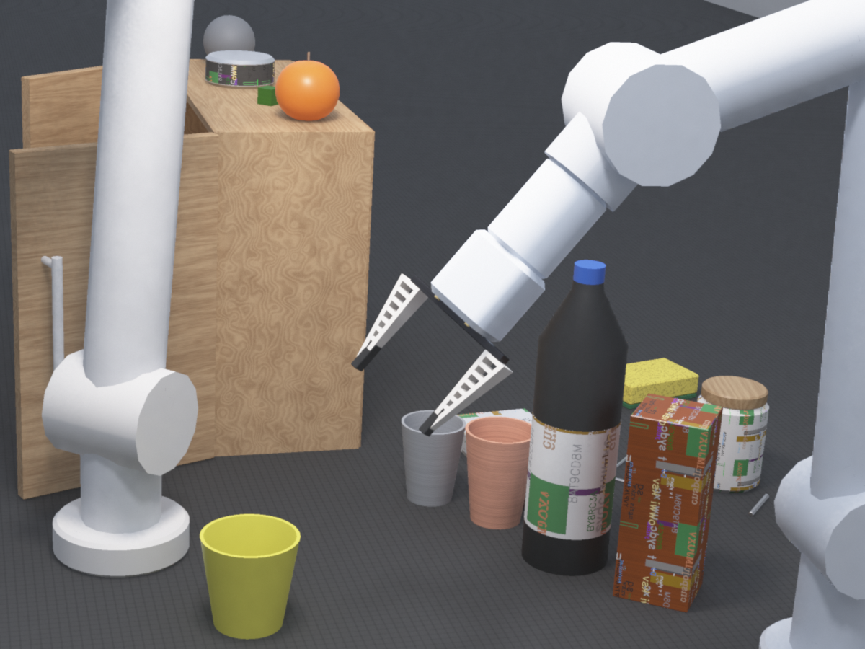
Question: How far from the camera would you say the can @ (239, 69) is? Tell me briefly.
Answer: Looks like 1.99m.

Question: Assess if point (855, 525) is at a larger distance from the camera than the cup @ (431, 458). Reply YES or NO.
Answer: NO.

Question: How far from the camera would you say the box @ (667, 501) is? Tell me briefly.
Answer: Around 1.54m.

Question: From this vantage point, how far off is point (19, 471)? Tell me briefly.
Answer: 1.72m from the camera.

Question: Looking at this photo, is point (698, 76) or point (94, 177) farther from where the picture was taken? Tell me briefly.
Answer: Looks like point (94, 177).

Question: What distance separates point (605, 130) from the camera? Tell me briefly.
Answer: About 1.20m from the camera.

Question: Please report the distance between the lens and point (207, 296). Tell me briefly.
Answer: It's about 1.79m away.

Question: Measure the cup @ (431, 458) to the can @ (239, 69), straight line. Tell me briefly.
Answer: ~0.57m

